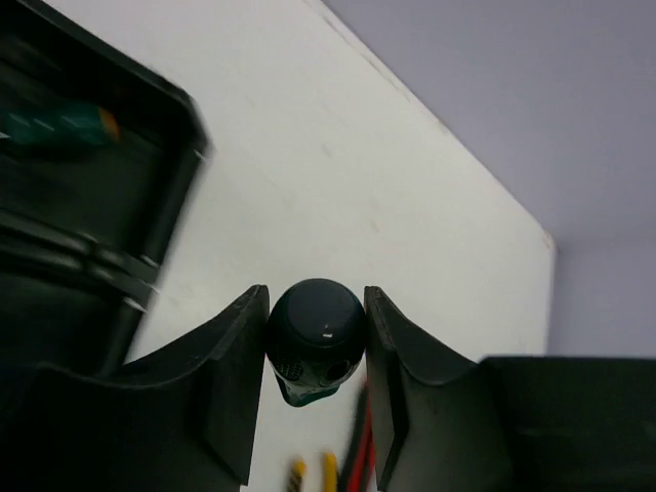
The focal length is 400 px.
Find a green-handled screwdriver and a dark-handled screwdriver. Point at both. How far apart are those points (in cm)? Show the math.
Green-handled screwdriver: at (62, 123), depth ≈ 24.6 cm
Dark-handled screwdriver: at (313, 328), depth ≈ 12.5 cm
Difference across the image ≈ 19.2 cm
Depth difference = 24.6 - 12.5 = 12.1 cm
Straight-line distance = √(difference across the image² + depth difference²) = √(19.2² + 12.1²) = 22.7 cm
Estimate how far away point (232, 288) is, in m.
0.351
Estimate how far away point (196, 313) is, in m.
0.329
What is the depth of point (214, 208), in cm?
34.5
